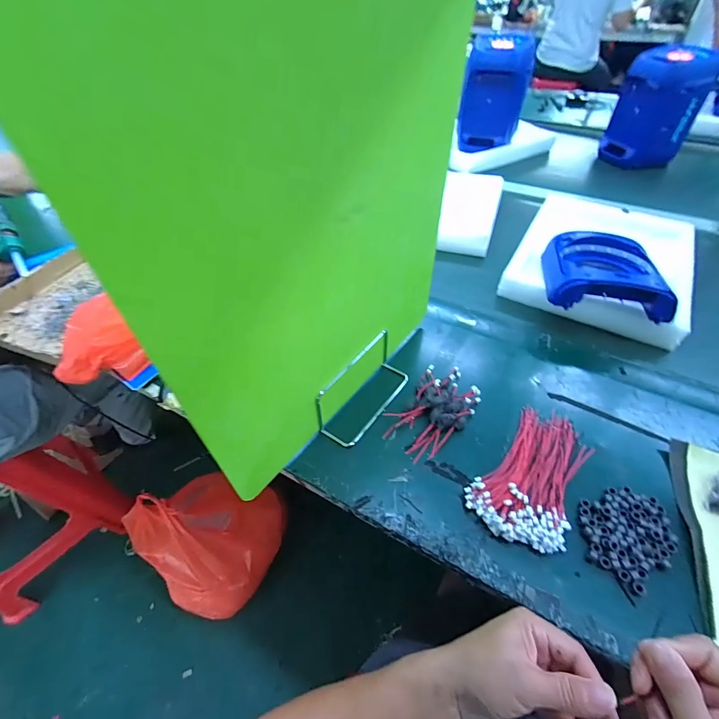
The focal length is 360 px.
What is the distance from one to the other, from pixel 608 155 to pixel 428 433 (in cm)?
101.0

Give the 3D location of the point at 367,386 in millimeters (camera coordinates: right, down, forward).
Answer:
(12, 39, 528)

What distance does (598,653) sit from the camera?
1.049ft

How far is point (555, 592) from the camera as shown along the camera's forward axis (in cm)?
35.1

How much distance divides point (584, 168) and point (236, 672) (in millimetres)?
1596

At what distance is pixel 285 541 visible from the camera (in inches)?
39.54

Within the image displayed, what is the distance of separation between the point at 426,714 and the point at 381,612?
0.725 metres

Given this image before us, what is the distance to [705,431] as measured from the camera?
17.91 inches

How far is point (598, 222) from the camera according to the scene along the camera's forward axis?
2.613 ft

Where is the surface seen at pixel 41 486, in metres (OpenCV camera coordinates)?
(-0.753, 0.300, 0.858)

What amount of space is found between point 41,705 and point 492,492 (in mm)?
1139

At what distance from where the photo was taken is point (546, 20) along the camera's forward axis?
6.294 feet

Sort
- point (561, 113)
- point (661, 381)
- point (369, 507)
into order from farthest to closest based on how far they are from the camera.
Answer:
point (561, 113)
point (661, 381)
point (369, 507)

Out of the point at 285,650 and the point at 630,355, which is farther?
the point at 285,650

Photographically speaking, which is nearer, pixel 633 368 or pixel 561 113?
pixel 633 368

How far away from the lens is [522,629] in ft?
0.930

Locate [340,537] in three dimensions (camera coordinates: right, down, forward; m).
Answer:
(-0.052, 0.489, 0.995)

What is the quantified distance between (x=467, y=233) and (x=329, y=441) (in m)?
0.537

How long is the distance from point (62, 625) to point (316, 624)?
2.086ft

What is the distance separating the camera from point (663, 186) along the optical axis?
3.624 feet

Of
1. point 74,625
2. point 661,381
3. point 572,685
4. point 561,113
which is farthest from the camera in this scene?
point 561,113

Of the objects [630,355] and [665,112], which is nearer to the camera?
[630,355]

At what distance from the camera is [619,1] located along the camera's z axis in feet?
5.509
